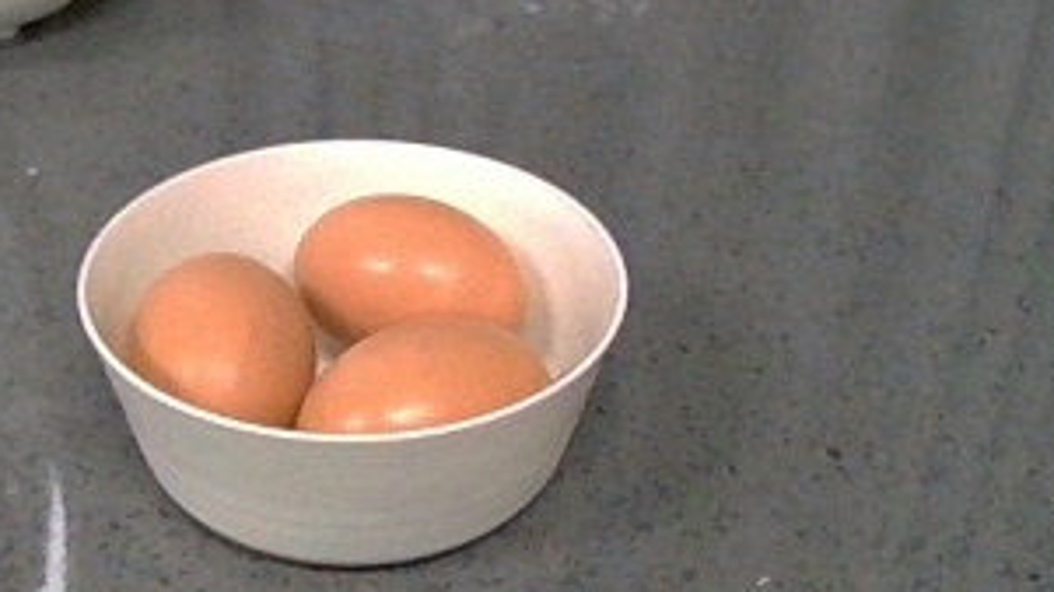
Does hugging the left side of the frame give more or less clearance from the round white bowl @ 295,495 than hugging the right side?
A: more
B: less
B
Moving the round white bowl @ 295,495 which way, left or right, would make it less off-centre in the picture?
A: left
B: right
B
